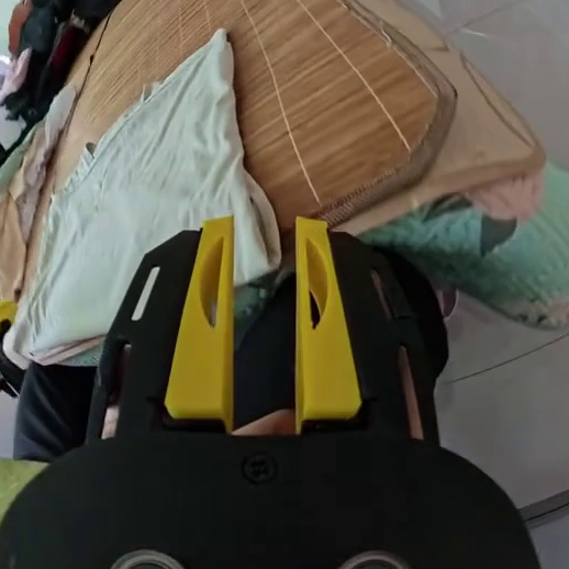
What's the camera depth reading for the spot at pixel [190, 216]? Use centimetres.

28 cm.

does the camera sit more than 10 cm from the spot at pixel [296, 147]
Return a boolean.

True

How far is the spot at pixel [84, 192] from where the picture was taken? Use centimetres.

51 cm.

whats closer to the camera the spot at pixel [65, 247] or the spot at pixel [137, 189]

The spot at pixel [137, 189].

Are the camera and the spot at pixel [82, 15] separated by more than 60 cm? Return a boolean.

True

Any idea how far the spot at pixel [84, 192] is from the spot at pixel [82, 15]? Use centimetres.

161 cm.

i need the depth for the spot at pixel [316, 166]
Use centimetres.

23 cm.

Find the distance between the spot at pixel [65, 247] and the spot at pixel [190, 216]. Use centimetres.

39 cm.

